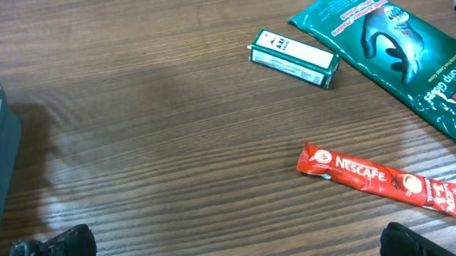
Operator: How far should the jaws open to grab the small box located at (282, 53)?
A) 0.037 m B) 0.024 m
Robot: A)
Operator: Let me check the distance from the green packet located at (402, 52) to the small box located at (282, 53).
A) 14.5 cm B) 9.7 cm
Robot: A)
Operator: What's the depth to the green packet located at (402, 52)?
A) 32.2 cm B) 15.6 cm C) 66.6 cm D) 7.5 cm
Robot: A)
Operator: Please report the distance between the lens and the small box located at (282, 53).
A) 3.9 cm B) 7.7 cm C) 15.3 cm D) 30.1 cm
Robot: D)
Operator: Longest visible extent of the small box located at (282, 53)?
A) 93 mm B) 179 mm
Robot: A)
